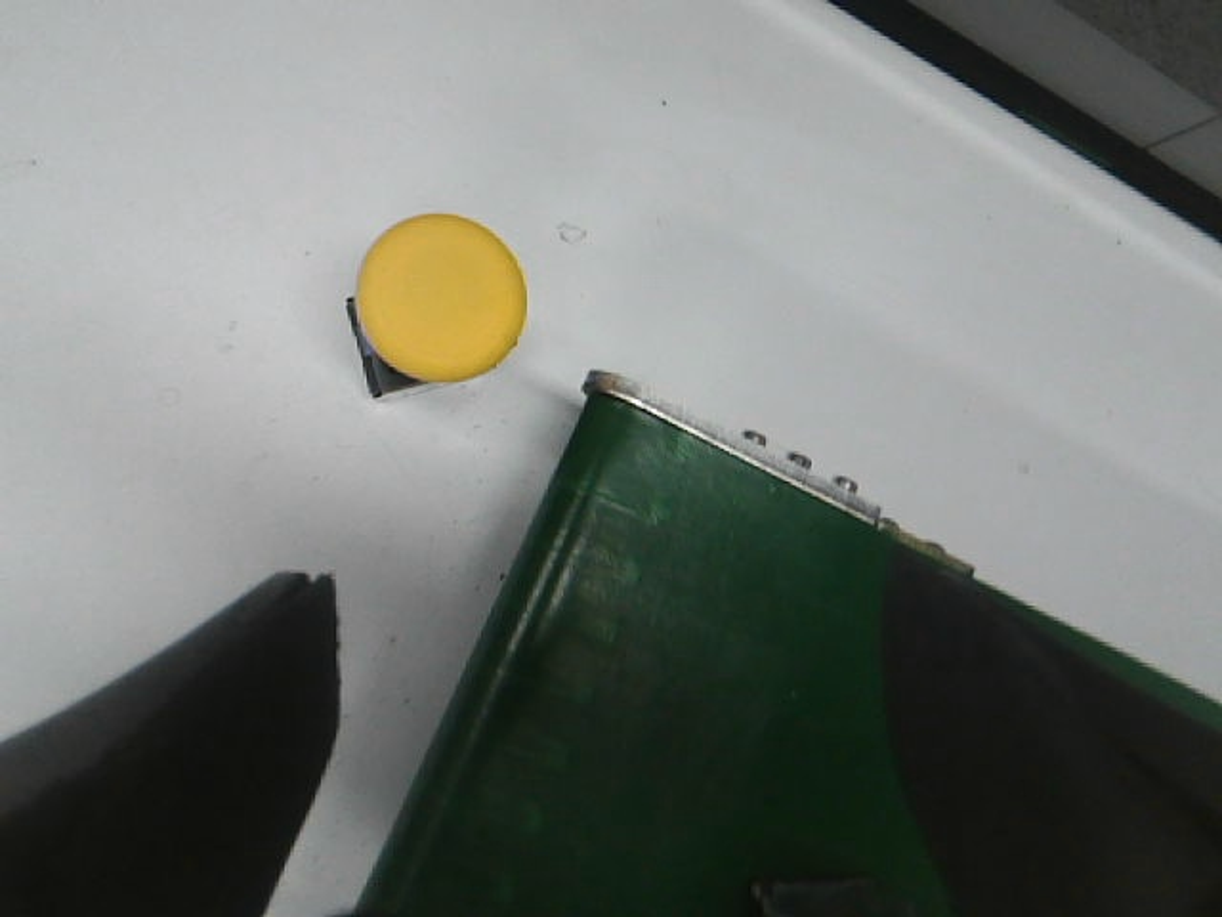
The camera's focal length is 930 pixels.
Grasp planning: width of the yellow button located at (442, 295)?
4.0 centimeters.
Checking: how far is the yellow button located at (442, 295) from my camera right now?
21.3 centimeters.
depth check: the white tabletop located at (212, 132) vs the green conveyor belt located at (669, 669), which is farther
The white tabletop.
